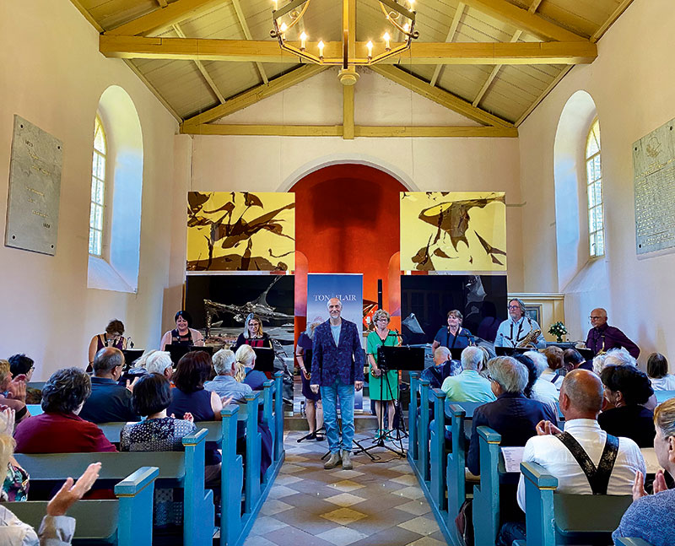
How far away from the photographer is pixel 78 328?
661 centimetres

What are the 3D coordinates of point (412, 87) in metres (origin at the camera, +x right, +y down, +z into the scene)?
(1.32, -3.27, 10.45)

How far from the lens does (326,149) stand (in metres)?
10.4

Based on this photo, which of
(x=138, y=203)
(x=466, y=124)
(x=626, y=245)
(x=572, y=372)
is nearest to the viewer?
(x=572, y=372)

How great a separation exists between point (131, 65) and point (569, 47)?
5660mm

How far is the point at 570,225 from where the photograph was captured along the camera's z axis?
28.8ft

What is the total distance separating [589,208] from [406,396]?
13.0 ft

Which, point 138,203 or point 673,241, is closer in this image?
point 673,241

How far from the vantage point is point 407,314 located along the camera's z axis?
876 centimetres

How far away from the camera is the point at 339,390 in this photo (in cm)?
505

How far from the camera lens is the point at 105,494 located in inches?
92.2

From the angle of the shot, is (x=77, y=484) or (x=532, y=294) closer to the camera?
(x=77, y=484)

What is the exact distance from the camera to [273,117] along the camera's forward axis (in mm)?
10461

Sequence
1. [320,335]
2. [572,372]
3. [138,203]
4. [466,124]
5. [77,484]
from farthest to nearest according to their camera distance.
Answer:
[466,124] → [138,203] → [320,335] → [572,372] → [77,484]

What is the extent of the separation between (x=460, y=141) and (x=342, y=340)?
6.44 meters

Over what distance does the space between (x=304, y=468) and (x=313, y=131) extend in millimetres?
6762

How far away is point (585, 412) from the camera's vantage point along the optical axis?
218 centimetres

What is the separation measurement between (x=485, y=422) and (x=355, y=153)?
8.03 m

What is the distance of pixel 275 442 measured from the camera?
5.02 m

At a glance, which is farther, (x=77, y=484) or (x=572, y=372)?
(x=572, y=372)

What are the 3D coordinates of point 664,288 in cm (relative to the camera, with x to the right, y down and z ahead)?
(318, 15, 576)

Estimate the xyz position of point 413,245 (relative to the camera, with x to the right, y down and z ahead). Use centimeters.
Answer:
(116, -42, 900)

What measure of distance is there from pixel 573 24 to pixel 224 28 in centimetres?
465
